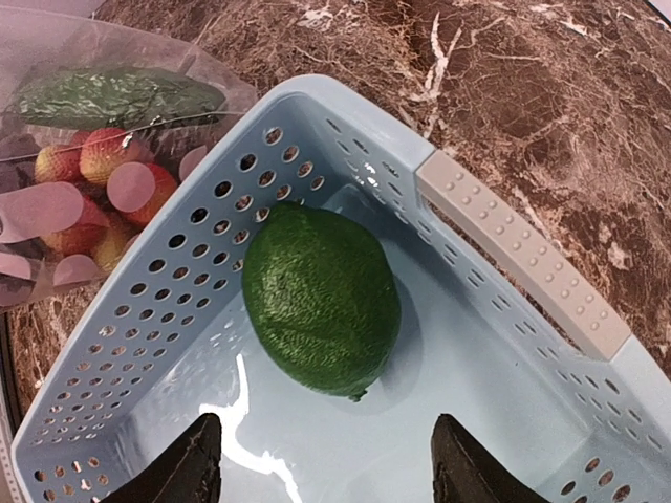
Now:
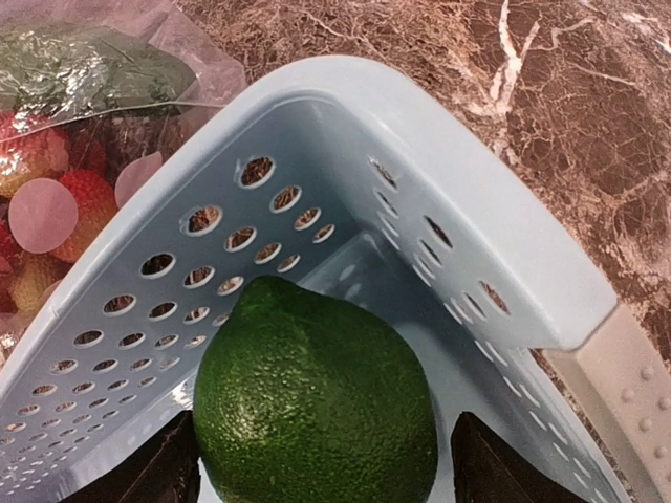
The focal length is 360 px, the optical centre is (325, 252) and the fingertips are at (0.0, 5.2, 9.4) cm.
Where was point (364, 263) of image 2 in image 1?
[348, 205]
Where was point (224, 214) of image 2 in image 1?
[258, 160]
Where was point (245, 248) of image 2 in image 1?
[270, 185]
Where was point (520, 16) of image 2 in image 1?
[447, 26]
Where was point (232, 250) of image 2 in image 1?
[262, 186]
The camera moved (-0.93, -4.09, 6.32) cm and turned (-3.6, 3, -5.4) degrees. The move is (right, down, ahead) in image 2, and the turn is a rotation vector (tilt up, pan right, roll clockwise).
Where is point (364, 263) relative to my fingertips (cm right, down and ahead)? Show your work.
Same point in image 1: (348, 205)
Lens distortion: small
With the camera's turn undone = (348, 205) rotated by (3.6, -3, 5.4) degrees = (335, 183)
Shift in y = 183 - 263 = -80 px
Pixels from centre = 183 - 252 = -69 px
Depth = (focal length · move down - pixels from centre · move ahead) / shift = (360 · (-4.09) - (-69) · 6.32) / (-80) = (-1472.4 - (-436.08)) / (-80) = -1036.32 / (-80) = 13.0 cm
Right of the camera = (x - centre x) · depth / focal length = (364 - 325) · 13.0 / 360 = 1.4 cm
Down from the camera = (y - centre y) · depth / focal length = (263 - 252) · 13.0 / 360 = 0.4 cm
From the fingertips = (right, down, depth) - fingertips = (1.4, 0.4, 13.0) - (0.0, 5.2, 9.4) = (1.4, -4.8, 3.6) cm
Between the fingers? no
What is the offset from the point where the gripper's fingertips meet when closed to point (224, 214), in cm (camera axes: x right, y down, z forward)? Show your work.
Same point in image 1: (258, 160)
Lens distortion: small
With the camera's turn undone = (258, 160) rotated by (3.6, -3, 5.4) degrees = (247, 127)
Shift in y = 127 - 214 = -87 px
Pixels from centre = 127 - 252 = -125 px
Depth = (focal length · move down - pixels from centre · move ahead) / shift = (360 · (-4.09) - (-125) · 6.32) / (-87) = (-1472.4 - (-790)) / (-87) = -682.4 / (-87) = 7.8 cm
Right of the camera = (x - centre x) · depth / focal length = (224 - 325) · 7.8 / 360 = -2.2 cm
Down from the camera = (y - centre y) · depth / focal length = (214 - 252) · 7.8 / 360 = -0.8 cm
From the fingertips = (right, down, depth) - fingertips = (-2.2, -0.8, 7.8) - (0.0, 5.2, 9.4) = (-2.2, -6.0, -1.6) cm
Between the fingers? no
